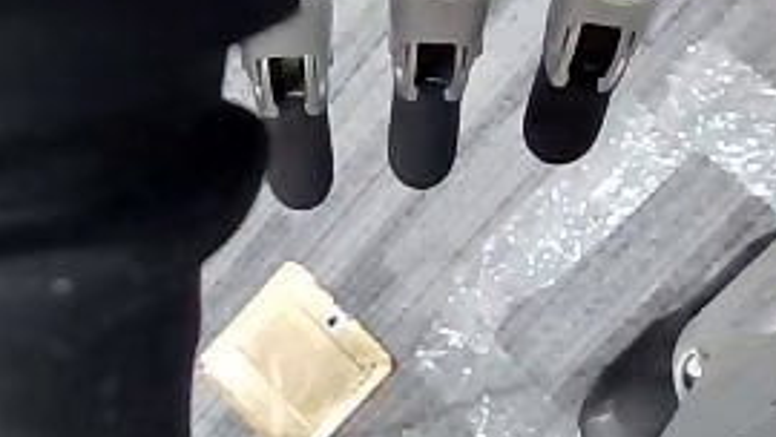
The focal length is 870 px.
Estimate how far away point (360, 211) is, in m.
0.580
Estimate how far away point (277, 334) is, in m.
0.600
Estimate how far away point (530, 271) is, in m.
0.553
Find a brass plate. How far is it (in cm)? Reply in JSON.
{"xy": [297, 363], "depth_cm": 59.7}
